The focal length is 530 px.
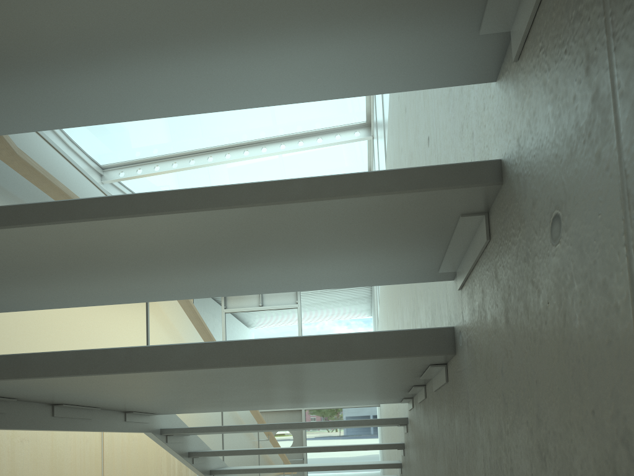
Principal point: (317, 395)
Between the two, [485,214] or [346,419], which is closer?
[485,214]

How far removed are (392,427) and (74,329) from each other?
3.68 m

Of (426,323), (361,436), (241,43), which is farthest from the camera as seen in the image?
(361,436)

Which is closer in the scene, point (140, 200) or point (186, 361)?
point (140, 200)

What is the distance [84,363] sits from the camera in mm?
1374

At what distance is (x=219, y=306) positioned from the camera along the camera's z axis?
13.7 meters

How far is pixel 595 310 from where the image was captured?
0.49 m

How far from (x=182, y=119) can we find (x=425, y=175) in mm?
8069

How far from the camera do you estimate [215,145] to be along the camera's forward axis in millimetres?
8424

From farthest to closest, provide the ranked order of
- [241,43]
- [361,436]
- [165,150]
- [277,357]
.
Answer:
[361,436] > [165,150] > [277,357] > [241,43]

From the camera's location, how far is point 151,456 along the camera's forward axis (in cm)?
1067

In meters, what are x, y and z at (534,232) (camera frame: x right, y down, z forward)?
(0.27, -0.20, 0.65)

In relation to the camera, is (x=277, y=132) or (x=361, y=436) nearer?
(x=277, y=132)

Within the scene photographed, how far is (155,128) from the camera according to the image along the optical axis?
7.79 m

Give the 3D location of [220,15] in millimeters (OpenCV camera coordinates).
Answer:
(-119, -465, 644)

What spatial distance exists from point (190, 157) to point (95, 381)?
820 centimetres

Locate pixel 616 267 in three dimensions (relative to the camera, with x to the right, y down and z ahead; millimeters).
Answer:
(251, -107, 440)

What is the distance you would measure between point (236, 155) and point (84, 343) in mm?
7057

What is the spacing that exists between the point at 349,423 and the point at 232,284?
78.6 inches

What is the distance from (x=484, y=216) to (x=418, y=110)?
1143mm

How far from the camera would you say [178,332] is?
3.70 meters

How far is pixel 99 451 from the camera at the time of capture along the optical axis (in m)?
8.72

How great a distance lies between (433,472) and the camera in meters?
1.89
